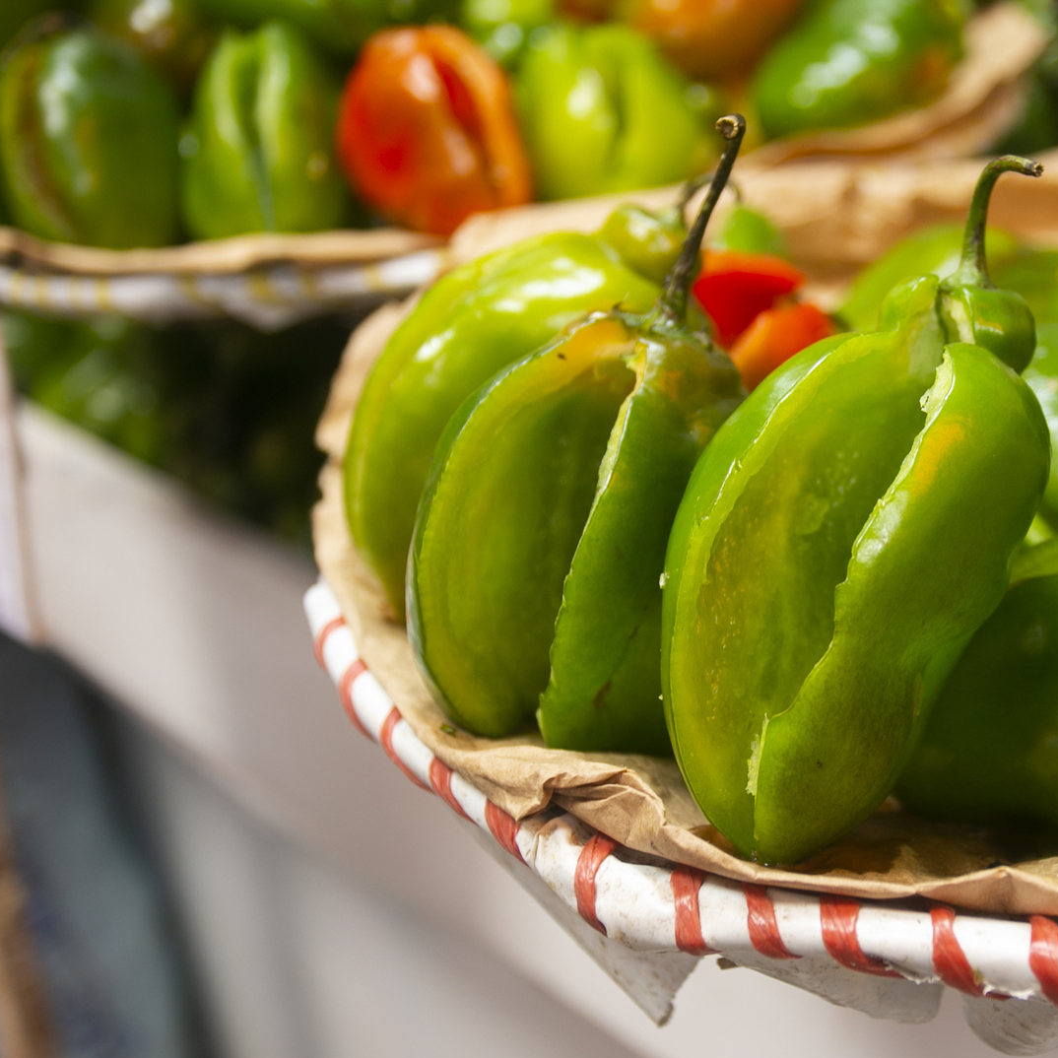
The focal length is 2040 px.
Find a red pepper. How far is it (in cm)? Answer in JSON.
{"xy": [430, 130], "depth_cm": 49.6}
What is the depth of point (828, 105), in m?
0.570
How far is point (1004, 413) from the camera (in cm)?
28.1
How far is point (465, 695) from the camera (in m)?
0.315
